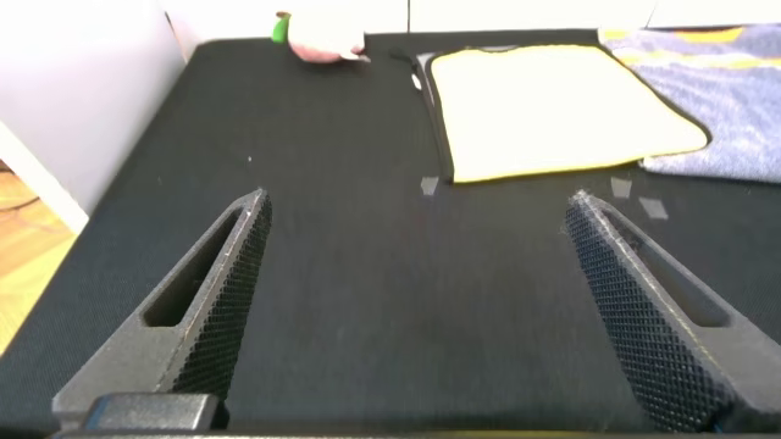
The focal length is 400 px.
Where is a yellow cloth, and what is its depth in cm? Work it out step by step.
Position in the image: (549, 110)
Endpoints: (442, 118), (654, 94)
Size in pixels = √((654 − 442)² + (118 − 94)²) = 213 px
Physical size ≈ 27.3 cm
Distance from the camera = focal length × physical size ÷ size in pixels = 400 × 27.3 ÷ 213 = 51.3 cm
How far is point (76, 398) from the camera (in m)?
0.063
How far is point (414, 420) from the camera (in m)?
0.275
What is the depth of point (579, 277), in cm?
34.8
